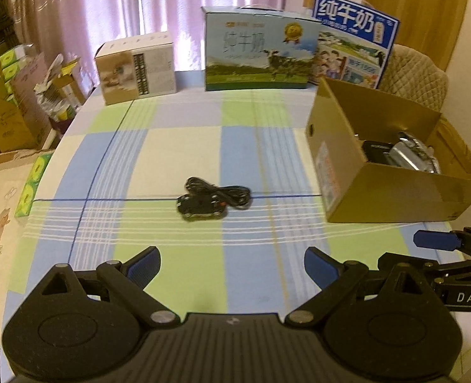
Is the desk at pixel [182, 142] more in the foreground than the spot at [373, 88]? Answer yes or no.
yes
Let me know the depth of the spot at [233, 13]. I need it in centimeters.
39.5
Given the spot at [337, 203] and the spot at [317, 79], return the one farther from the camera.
spot at [317, 79]
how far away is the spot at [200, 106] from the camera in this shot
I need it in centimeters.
49.9
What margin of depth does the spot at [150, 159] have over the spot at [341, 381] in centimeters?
35.6
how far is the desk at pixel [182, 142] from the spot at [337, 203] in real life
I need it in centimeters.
28.3
